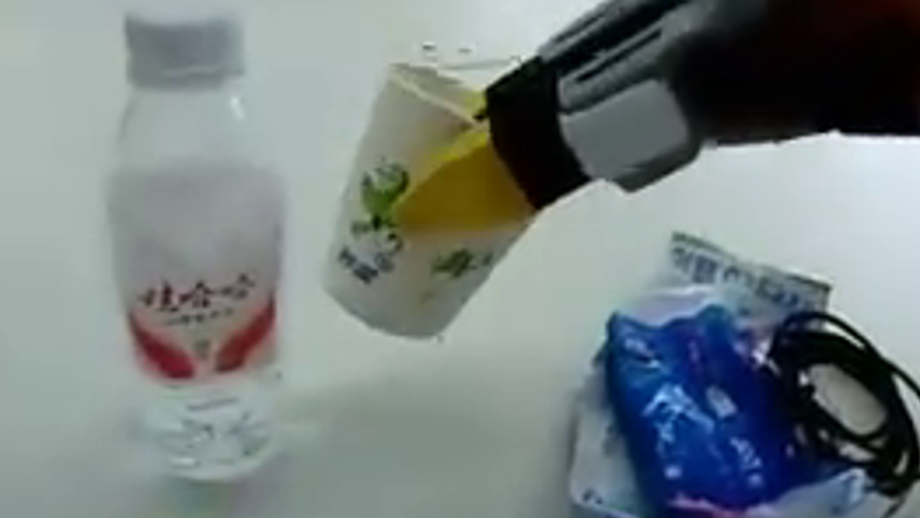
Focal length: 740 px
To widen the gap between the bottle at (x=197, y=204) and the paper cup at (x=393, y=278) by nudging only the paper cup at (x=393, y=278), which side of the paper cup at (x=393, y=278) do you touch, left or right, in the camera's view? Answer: left
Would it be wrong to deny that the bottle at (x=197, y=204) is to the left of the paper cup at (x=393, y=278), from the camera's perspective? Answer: yes
